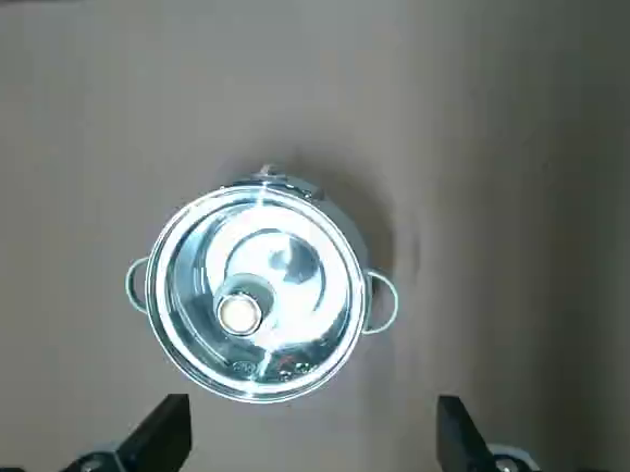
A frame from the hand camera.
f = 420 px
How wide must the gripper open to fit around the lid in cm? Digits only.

24.6

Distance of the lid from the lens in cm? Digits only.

41.6

